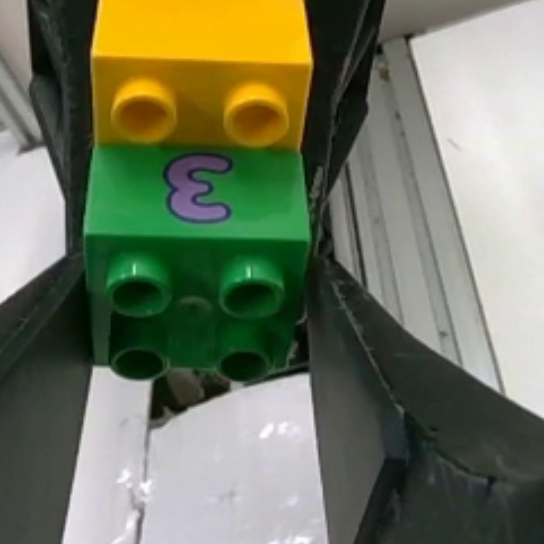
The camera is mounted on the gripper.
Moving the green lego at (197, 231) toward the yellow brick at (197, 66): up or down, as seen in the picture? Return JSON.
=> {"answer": "up"}
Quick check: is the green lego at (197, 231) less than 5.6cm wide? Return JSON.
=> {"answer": true}
